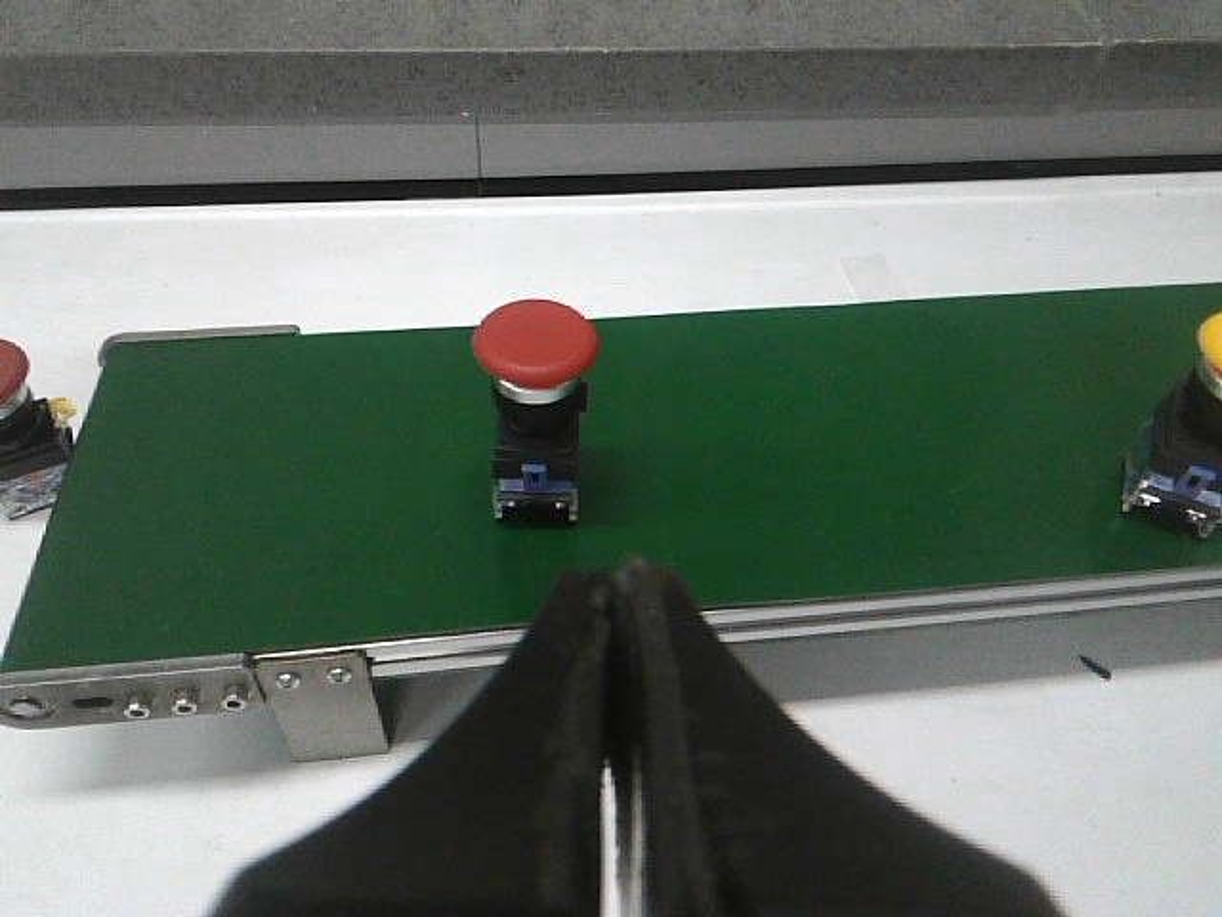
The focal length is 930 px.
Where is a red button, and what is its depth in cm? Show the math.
Location: (531, 342)
Endpoints: (474, 344), (598, 344)
Span in the image = 598 - 474 = 124 px
Real span ~ 3.8 cm
Distance from the camera = focal length * real span / span in the image = 930 * 3.8 / 124 = 28.5 cm
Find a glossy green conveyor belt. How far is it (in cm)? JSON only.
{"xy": [273, 491], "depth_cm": 33.6}
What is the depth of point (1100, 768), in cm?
34.6
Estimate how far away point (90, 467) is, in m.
0.341
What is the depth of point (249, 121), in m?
0.536
